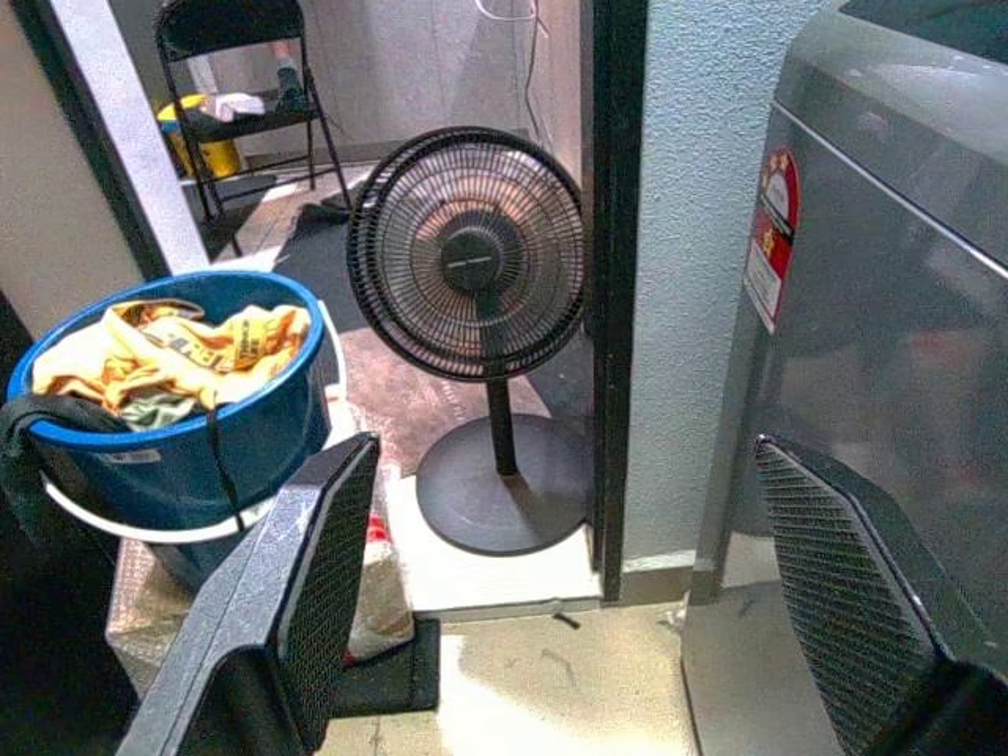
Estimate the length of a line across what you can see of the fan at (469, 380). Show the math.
Real size ≈ 60.5 cm
Opposite edges: (462, 127), (475, 549)
Apparent size = √((475 - 462)² + (549 - 127)²) = 422 px
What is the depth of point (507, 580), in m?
0.938
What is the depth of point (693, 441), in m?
0.753
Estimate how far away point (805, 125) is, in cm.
36.9
